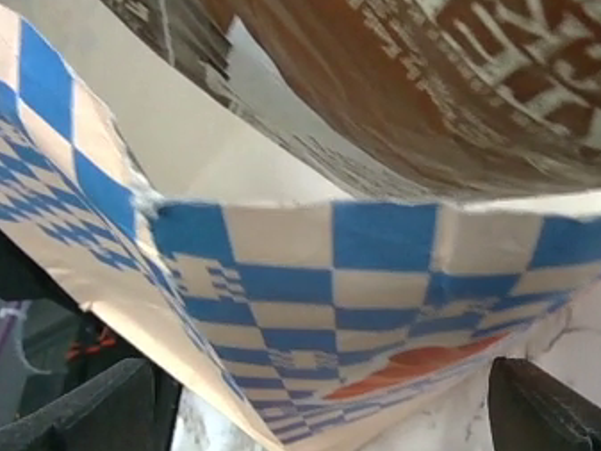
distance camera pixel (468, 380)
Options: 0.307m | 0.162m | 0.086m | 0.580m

0.307m

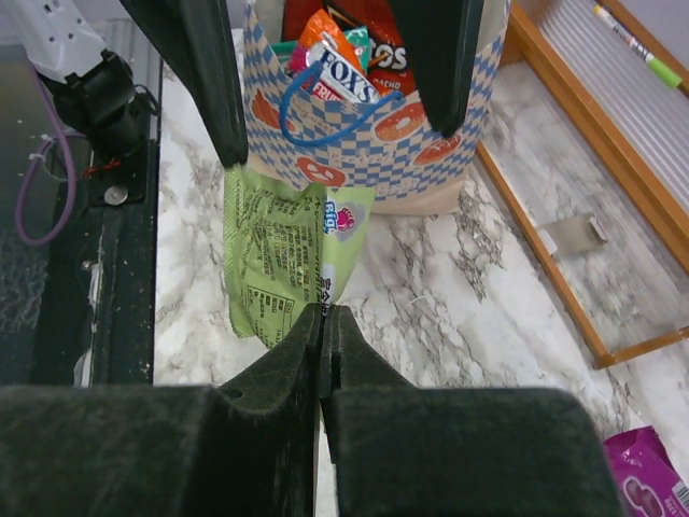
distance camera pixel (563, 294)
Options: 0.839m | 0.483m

0.483m

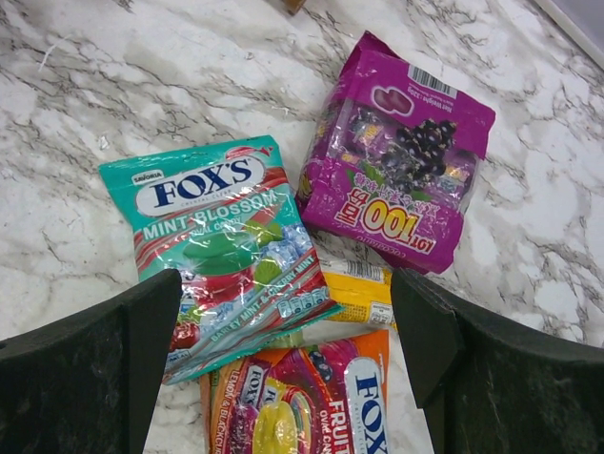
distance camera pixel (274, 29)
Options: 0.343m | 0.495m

0.343m

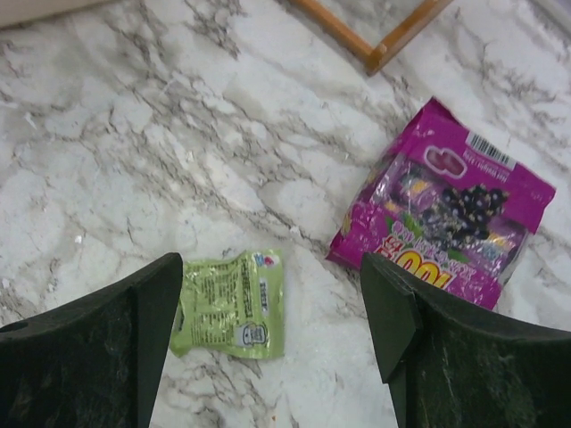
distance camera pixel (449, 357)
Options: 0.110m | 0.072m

0.072m

